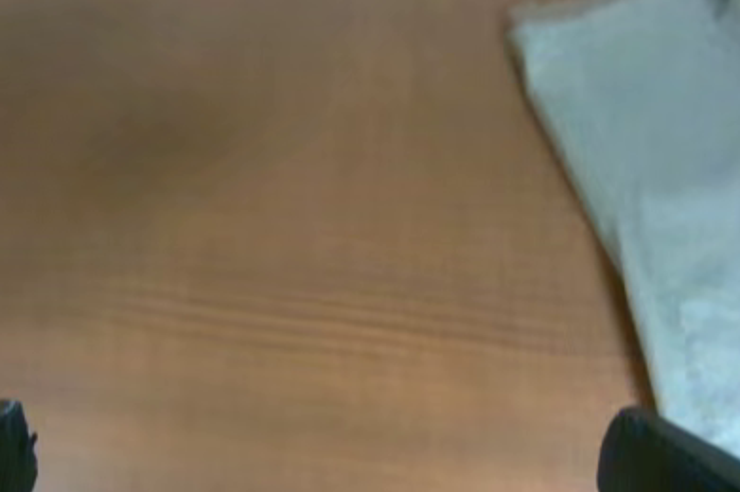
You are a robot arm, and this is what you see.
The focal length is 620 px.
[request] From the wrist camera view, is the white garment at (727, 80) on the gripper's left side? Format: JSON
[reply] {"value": false}
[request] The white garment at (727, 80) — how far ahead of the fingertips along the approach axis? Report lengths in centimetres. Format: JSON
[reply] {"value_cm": 31.9}
